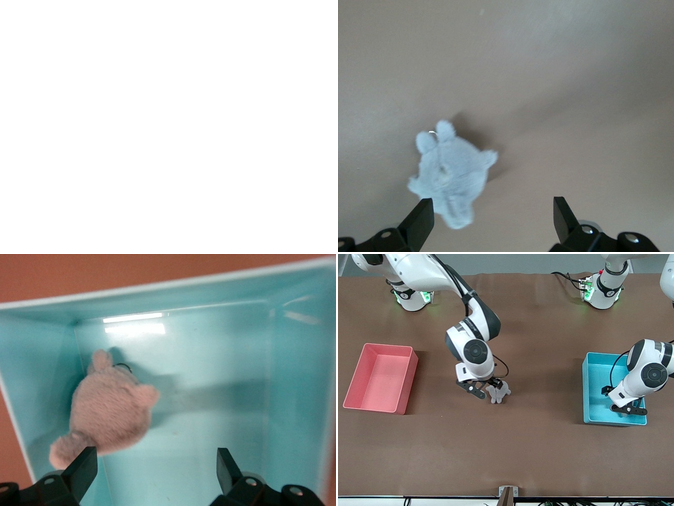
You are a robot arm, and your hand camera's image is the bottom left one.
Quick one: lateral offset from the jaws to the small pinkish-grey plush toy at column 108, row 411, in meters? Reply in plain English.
I need to move sideways to line up with the small pinkish-grey plush toy at column 108, row 411, and the move is 0.04 m to the left.
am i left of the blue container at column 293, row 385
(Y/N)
Y
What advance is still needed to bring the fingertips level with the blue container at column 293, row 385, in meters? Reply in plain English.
Along the gripper's pointing direction, the blue container at column 293, row 385 lies ahead of the fingertips by 0.02 m.
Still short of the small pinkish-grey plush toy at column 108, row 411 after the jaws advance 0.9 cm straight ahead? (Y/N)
Y
